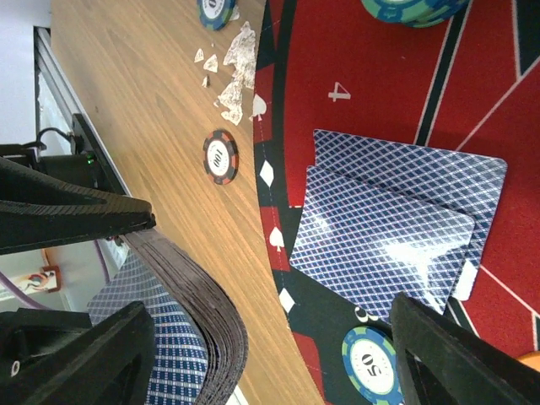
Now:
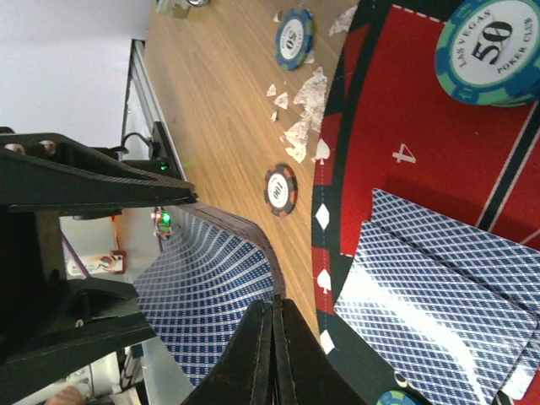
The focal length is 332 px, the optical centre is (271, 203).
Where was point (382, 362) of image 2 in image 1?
[343, 302]
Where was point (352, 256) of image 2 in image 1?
[301, 206]
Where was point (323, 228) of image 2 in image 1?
[269, 185]
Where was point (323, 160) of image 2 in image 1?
[261, 116]
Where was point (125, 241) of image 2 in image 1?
[55, 255]
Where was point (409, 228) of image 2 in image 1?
[352, 162]
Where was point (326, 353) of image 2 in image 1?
[288, 311]
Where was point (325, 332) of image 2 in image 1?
[283, 290]
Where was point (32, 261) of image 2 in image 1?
out of view
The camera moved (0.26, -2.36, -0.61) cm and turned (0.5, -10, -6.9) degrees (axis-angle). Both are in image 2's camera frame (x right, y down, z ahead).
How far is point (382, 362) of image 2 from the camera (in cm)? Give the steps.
In image 1: (343, 302)
Lens distortion: small
With the camera's turn undone = (343, 302) rotated by (-0.5, 10, 6.9) degrees = (393, 322)
Parallax in y = 322 - 362 = -40 px
Pixels from centre = 322 - 203 = 119 px
Depth = (focal length × move down - pixels from centre × move ahead) / parallax = (332 × (-2.36) - 119 × (-0.61)) / (-40) = (-783.52 - (-72.59)) / (-40) = -710.93 / (-40) = 17.8 cm
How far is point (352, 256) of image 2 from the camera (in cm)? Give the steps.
In image 1: (301, 206)
Lens distortion: small
With the camera's turn undone = (301, 206) rotated by (-0.5, 10, 6.9) degrees = (360, 216)
Parallax in y = 216 - 256 = -40 px
Pixels from centre = 216 - 203 = 13 px
Depth = (focal length × move down - pixels from centre × move ahead) / parallax = (332 × (-2.36) - 13 × (-0.61)) / (-40) = (-783.52 - (-7.93)) / (-40) = -775.59 / (-40) = 19.4 cm
